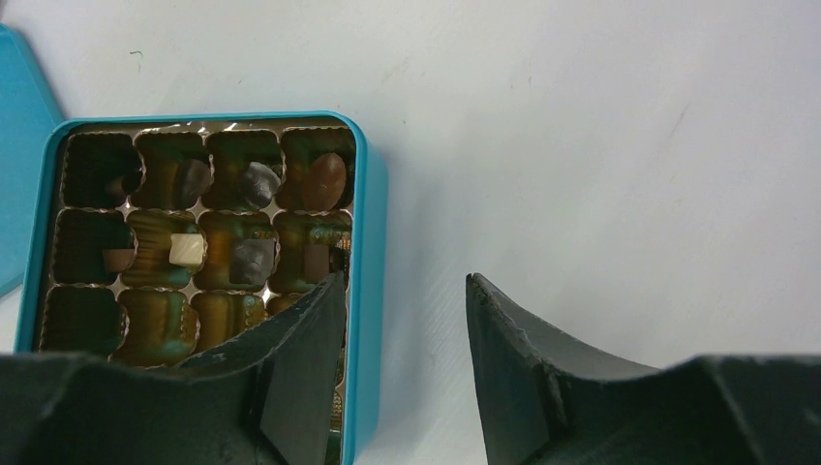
To drag the matt teal lid toward the middle of the image, which side of it do you hold, left or right? right
Swinging the camera right or left would put the matt teal lid farther from the centre of view. Which is it? right
